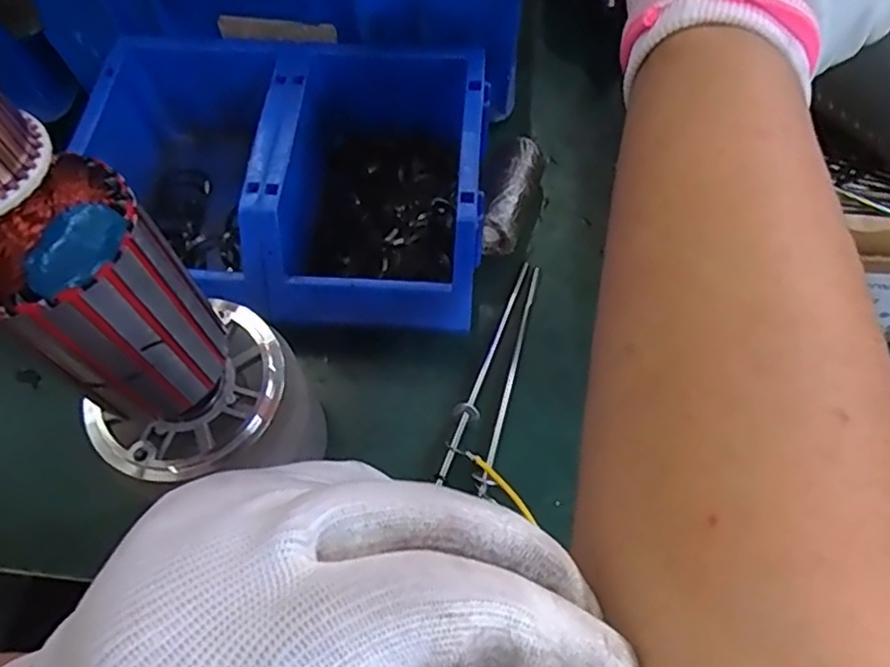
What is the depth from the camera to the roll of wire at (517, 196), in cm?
37.7
